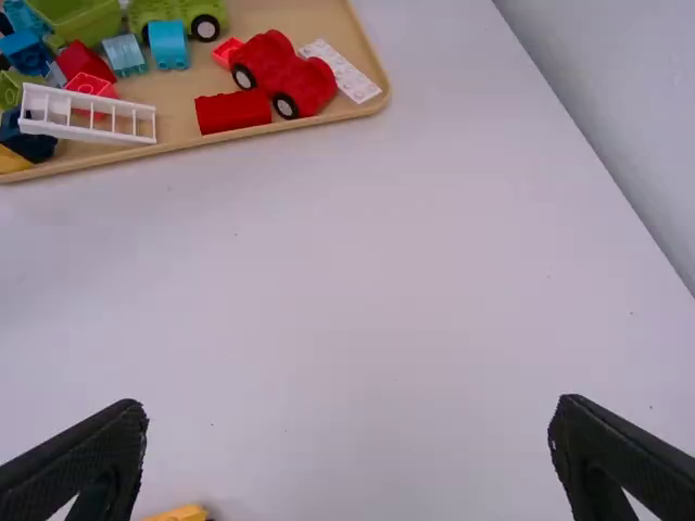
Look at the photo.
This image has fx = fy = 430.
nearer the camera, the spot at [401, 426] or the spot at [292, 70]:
The spot at [401, 426].
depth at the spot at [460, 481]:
0.27 metres.
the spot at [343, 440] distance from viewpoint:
0.28 metres.
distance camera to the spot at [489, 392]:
0.30 metres.
